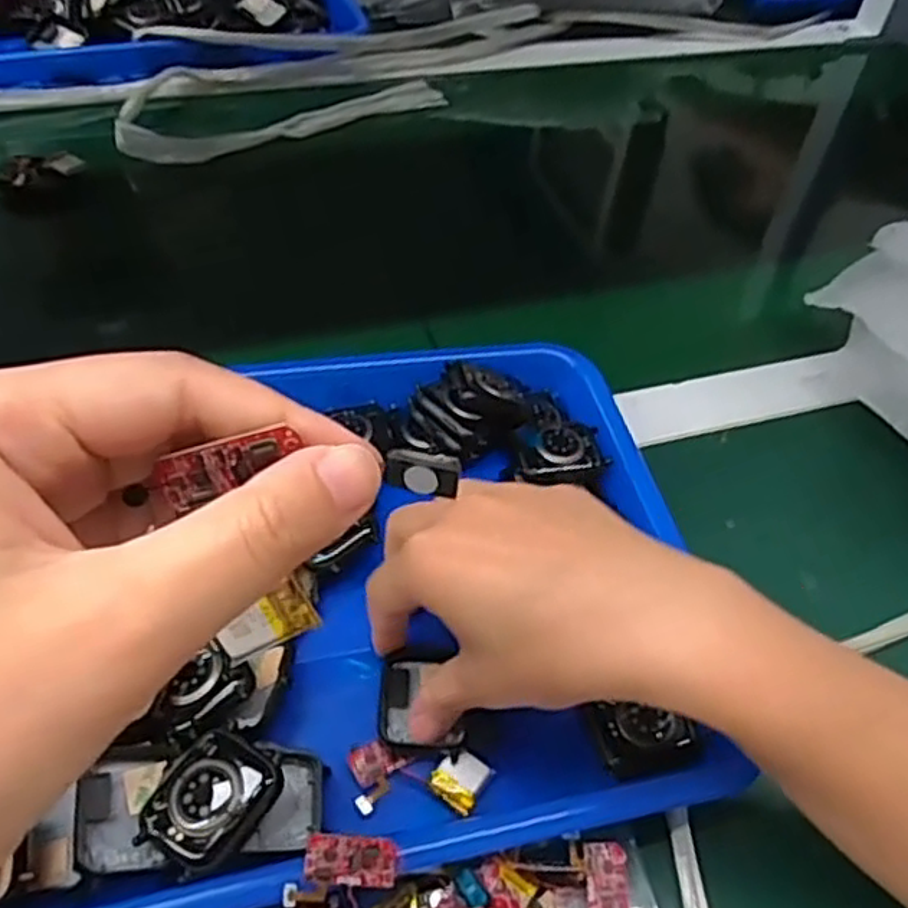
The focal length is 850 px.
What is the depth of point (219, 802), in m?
0.280
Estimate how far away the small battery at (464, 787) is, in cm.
31.9
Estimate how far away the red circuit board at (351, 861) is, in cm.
27.3
